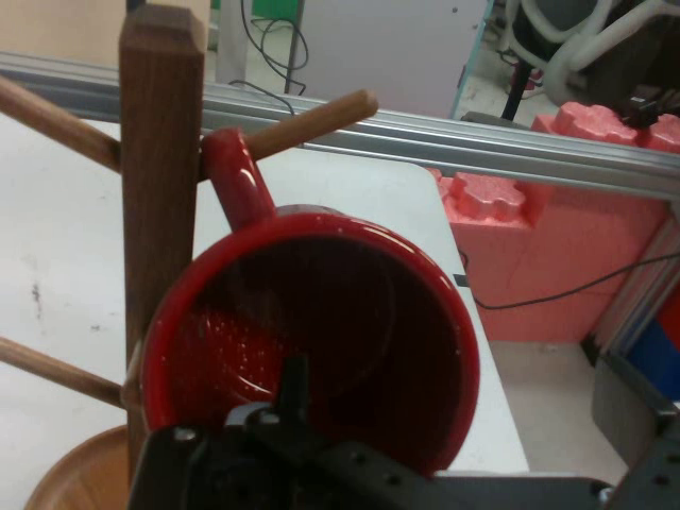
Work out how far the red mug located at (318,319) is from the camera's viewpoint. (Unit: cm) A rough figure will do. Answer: It's about 27 centimetres away.
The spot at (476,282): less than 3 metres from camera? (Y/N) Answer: Y
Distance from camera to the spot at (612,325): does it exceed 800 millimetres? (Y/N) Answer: Y
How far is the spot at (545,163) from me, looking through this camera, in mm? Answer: The depth is 1037 millimetres.
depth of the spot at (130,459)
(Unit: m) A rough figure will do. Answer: The spot at (130,459) sits about 0.30 metres away.
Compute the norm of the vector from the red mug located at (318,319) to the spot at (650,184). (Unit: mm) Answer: Estimated: 987 millimetres.
